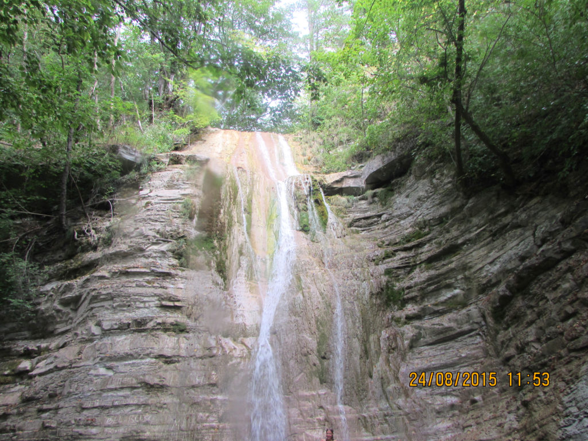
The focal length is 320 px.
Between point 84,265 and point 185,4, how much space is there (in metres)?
6.77

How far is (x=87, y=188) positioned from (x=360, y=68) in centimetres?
1010

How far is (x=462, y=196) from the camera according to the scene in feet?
26.2

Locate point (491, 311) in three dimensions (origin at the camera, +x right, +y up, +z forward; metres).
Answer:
(3.71, -1.71, 6.09)

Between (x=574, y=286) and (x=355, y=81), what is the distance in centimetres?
1005

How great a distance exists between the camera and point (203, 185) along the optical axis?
10578 mm

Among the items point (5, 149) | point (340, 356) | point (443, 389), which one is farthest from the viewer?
point (5, 149)

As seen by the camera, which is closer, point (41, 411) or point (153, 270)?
point (41, 411)

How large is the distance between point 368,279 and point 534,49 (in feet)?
19.4

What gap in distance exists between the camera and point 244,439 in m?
6.44

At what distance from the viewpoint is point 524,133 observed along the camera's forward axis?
6.68m

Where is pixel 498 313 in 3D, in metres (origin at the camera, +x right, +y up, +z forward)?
(3.78, -1.73, 6.00)

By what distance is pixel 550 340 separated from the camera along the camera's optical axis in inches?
193

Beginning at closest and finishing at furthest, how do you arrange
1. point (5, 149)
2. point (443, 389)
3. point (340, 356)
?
1. point (443, 389)
2. point (340, 356)
3. point (5, 149)

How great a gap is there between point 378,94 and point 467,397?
24.0 feet

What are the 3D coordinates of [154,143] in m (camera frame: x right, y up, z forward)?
(-5.02, 2.78, 11.69)

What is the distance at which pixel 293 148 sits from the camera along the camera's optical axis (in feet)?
54.0

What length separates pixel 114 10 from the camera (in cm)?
543

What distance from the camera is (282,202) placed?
11.4 metres

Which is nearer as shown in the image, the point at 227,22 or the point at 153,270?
the point at 153,270

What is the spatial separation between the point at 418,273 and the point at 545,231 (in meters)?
2.71

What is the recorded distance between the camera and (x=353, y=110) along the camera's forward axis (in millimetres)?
11094

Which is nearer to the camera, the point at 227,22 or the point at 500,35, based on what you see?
the point at 500,35
